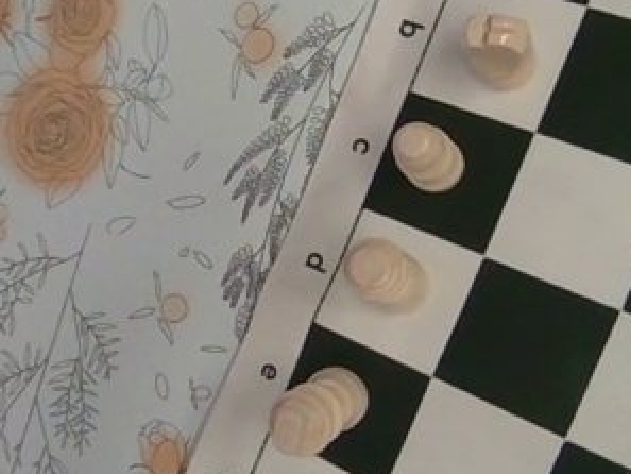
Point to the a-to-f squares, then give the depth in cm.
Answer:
(383,273), 23.3 cm

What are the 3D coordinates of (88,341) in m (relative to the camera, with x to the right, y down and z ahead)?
(-0.077, 0.035, 0.305)

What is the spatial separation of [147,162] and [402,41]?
0.090m

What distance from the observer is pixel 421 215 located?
280mm

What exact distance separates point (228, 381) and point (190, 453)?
0.027 m

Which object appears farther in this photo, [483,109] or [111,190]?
[111,190]

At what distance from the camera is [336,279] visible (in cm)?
28.3

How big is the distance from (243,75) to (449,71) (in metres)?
0.064

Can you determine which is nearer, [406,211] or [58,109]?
[406,211]

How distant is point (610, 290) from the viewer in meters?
0.267

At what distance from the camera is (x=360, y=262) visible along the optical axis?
235mm

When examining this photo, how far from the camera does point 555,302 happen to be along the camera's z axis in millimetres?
270

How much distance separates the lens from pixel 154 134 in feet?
0.997

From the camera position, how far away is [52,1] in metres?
0.317

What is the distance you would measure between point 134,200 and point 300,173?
0.188 ft

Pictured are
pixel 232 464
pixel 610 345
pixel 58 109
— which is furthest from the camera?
pixel 58 109

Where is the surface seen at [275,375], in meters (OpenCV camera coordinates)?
(-0.014, 0.042, 0.287)

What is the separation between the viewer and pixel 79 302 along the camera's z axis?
307 mm
